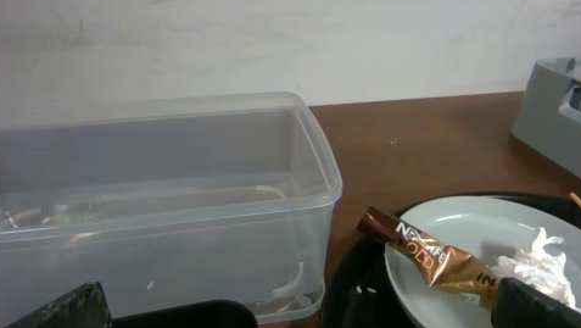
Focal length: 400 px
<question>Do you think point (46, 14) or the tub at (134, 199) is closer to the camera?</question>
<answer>tub at (134, 199)</answer>
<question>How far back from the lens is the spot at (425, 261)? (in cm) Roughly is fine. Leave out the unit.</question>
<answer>29</answer>
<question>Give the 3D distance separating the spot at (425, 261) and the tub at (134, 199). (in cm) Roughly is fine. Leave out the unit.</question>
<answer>29</answer>
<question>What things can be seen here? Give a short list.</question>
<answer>Clear plastic container, plate, brown and gold wrapper, crumpled white tissue, grey object</answer>
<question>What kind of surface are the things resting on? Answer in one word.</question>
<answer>Table</answer>
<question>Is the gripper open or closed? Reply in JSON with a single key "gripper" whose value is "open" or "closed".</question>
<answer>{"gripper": "open"}</answer>
